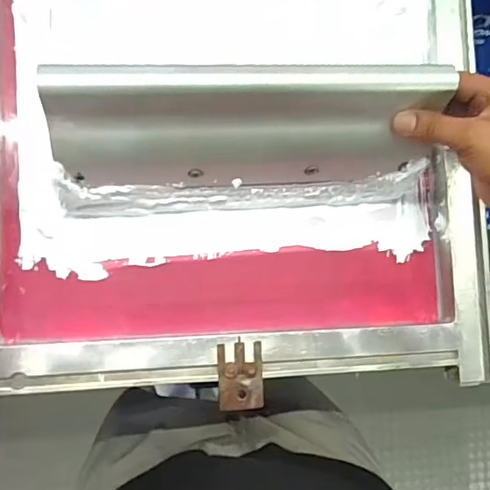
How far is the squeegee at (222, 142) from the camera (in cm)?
42.6
